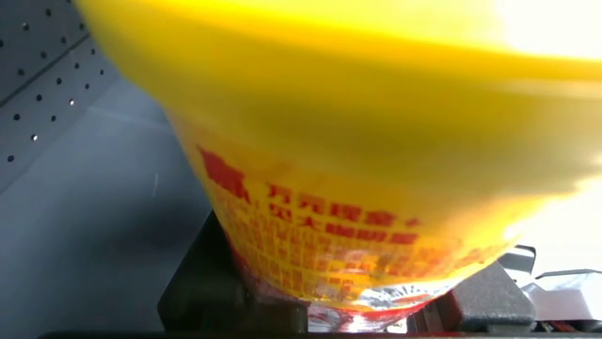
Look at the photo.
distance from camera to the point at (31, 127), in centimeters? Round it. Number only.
26
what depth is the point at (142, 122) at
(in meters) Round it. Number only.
0.31
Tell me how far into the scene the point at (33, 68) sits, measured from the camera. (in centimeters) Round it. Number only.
25
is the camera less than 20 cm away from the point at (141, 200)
No.
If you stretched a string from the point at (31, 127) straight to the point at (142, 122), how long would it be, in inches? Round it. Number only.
3
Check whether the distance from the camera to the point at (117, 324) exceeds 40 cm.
No.
